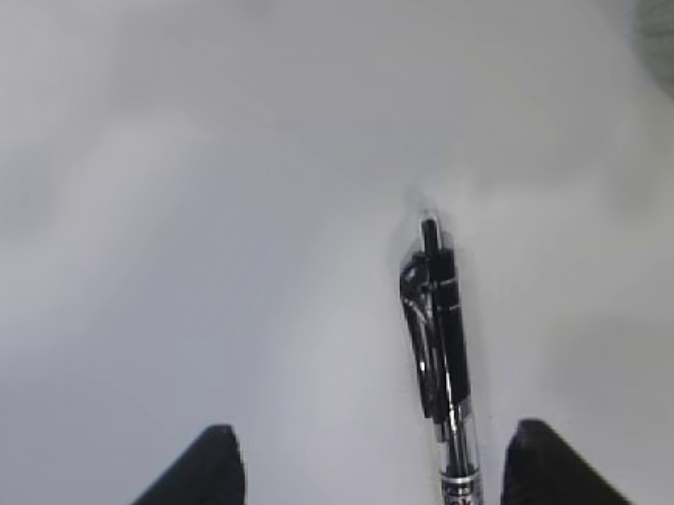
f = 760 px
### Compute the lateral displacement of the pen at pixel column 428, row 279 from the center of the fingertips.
Right 1.7 cm

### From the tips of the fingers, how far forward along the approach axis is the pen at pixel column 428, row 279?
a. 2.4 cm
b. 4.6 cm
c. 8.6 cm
c. 8.6 cm

